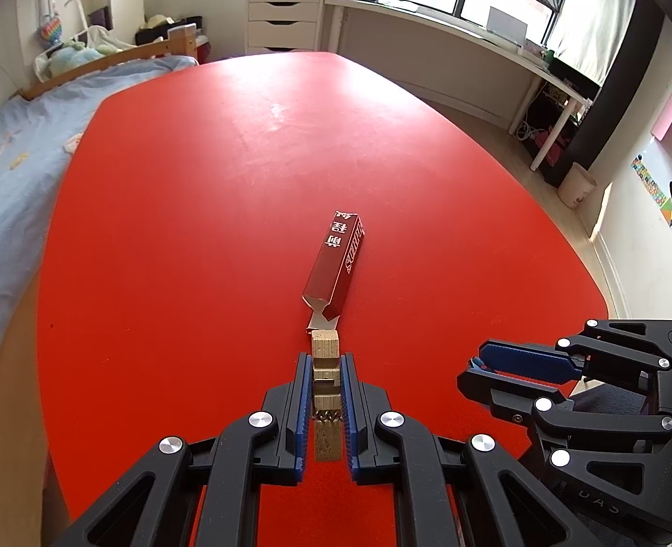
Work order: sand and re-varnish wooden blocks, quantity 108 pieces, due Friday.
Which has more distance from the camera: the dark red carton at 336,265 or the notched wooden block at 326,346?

dark red carton

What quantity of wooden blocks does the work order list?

108 pieces

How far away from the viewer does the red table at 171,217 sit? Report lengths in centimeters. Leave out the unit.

20.4

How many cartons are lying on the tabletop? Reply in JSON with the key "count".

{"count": 1}

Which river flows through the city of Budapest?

The Danube flows through Budapest.

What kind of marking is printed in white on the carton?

It has white lettering, including Chinese characters.

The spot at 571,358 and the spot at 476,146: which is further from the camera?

spot at 476,146

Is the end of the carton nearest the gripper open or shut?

The end nearest the gripper is open, with a flap sticking out.

